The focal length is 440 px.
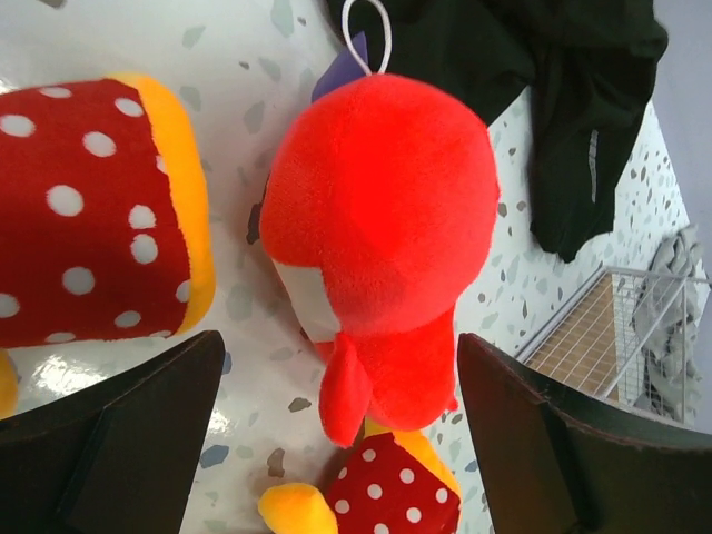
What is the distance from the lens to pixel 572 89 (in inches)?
13.31

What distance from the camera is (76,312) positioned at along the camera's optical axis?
0.397 feet

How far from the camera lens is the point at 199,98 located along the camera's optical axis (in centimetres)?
19.5

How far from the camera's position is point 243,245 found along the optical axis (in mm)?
219

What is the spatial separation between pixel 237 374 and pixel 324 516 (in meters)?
0.09

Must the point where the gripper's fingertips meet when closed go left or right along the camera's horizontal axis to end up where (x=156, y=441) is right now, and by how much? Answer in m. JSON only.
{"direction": "left", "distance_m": 0.039}

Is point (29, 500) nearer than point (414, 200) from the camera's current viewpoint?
Yes

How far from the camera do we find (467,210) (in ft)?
0.56

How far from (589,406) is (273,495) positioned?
0.19 metres

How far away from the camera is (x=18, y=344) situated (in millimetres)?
122

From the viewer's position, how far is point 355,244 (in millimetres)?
152

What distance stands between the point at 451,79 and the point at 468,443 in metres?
0.29

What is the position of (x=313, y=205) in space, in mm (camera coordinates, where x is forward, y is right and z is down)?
(152, -17, -23)

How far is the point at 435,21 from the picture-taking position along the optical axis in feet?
0.80

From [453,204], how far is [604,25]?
0.22 meters

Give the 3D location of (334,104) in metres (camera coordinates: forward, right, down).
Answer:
(0.161, -0.011, -0.062)

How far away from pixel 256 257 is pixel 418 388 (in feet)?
0.35

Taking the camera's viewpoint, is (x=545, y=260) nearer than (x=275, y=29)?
No

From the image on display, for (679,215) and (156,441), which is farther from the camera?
(679,215)

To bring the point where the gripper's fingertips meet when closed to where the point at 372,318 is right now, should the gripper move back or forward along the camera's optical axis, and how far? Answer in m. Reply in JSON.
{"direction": "forward", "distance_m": 0.022}

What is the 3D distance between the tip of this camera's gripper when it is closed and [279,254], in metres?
0.04

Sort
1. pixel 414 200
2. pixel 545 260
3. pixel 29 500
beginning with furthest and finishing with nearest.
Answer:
pixel 545 260
pixel 414 200
pixel 29 500

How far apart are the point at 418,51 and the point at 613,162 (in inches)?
10.20

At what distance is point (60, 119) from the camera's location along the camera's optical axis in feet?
0.39

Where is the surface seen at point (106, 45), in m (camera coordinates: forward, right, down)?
(0.170, -0.102, -0.089)

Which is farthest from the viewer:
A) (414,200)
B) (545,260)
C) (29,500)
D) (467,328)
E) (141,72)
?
(545,260)

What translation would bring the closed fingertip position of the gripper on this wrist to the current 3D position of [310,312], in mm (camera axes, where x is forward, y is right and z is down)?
(30, -13, -7)
